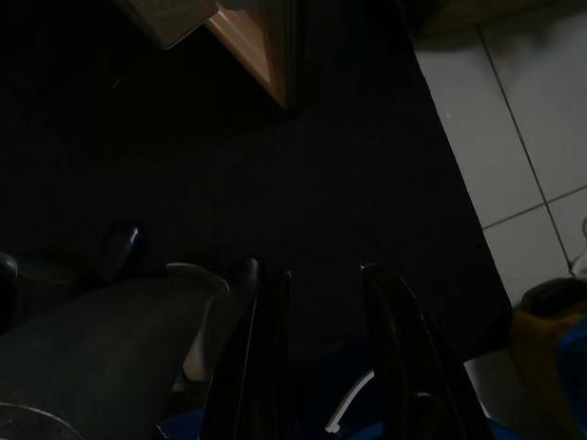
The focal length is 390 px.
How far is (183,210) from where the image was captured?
0.625 meters

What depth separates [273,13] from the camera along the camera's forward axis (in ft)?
1.093

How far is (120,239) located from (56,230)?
10.9 cm

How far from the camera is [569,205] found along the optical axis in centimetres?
65.5

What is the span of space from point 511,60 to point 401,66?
8.03 inches

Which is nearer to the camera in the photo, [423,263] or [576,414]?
[576,414]

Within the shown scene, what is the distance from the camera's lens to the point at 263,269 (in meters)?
0.631

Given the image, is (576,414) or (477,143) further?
(477,143)

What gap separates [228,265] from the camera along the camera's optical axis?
0.632m

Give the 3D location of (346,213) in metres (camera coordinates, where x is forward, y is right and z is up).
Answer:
(0.635, 0.088, 0.011)

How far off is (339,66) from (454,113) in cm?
21.5

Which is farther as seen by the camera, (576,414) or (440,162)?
(440,162)

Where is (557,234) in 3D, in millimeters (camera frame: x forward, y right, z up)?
(655, 460, -25)

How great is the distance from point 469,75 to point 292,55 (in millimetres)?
393

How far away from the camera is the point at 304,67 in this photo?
1.635ft

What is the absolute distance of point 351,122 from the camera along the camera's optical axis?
627 mm

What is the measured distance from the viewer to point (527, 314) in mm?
603

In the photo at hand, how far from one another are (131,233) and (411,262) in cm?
47.4

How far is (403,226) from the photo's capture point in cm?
64.3

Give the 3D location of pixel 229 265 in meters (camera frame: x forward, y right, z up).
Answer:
(0.633, -0.108, -0.077)

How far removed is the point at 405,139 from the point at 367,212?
0.461 ft
